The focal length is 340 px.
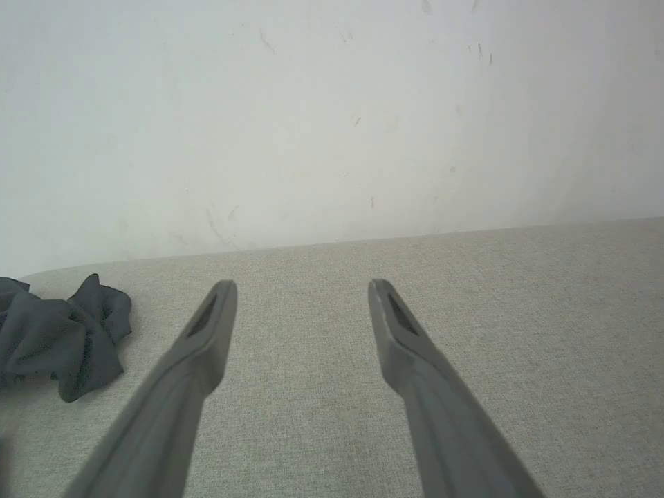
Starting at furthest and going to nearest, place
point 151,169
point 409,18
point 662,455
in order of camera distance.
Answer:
point 151,169 → point 409,18 → point 662,455

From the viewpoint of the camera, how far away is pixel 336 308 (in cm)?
31.6

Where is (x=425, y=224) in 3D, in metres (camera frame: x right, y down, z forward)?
(0.159, -0.042, 0.592)

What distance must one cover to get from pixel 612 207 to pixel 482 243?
15.35 inches

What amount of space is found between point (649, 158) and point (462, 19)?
0.42 m

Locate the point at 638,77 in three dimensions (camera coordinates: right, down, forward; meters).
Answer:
(0.448, -0.251, 0.490)

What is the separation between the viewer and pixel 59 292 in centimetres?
36.3

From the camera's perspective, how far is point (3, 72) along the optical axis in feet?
1.27

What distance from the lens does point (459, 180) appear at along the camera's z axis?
1.818 feet

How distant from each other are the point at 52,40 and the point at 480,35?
1.759 feet

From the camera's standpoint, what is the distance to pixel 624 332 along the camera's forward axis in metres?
0.28

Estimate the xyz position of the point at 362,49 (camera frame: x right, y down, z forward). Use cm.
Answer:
(3.8, -25.5, 42.9)

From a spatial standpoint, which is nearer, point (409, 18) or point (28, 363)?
point (28, 363)

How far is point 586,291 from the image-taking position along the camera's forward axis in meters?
0.33

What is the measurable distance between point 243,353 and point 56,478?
0.14 m

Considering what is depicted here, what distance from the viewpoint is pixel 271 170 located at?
0.51 meters

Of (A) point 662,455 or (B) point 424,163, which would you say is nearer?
(A) point 662,455

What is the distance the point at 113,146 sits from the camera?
45.7 centimetres

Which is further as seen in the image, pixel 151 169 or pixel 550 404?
pixel 151 169

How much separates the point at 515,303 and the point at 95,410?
35.1 centimetres

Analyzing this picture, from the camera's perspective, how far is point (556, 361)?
0.26m

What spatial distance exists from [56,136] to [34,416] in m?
0.38

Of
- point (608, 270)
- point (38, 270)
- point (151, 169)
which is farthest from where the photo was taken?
point (38, 270)
